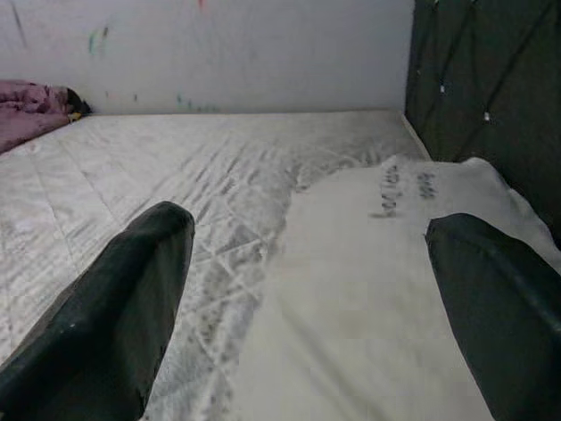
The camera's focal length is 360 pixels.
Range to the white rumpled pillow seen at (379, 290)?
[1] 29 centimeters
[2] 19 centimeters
1
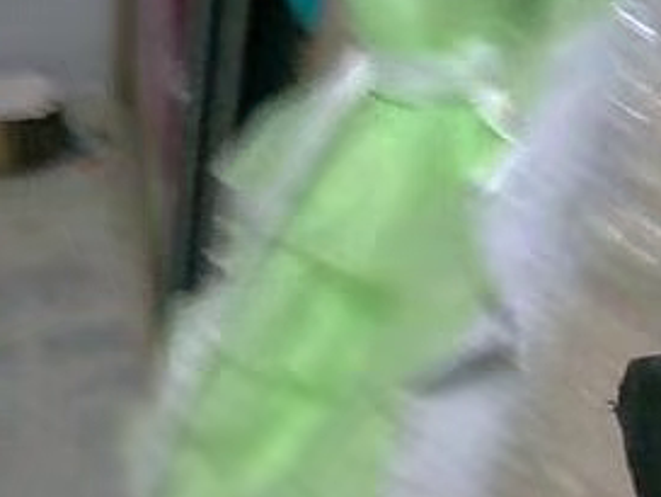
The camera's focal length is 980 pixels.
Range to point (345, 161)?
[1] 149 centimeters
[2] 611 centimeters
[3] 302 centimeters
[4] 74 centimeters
4
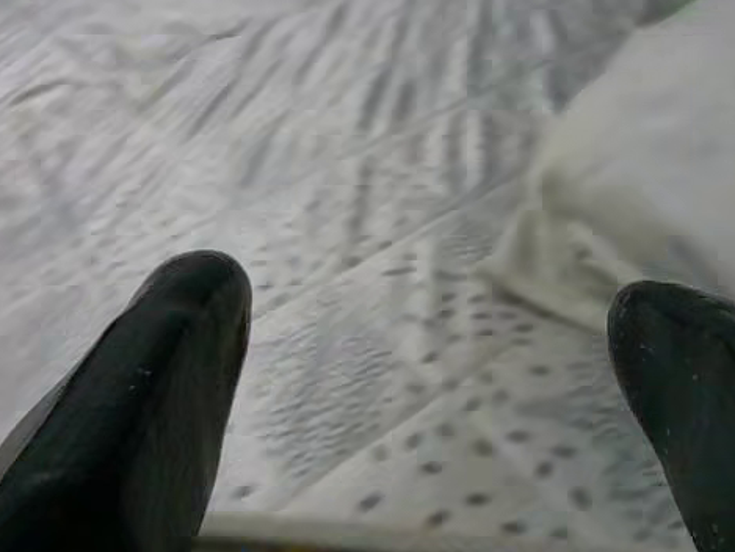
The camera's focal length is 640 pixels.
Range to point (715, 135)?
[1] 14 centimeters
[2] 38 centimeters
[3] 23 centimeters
3
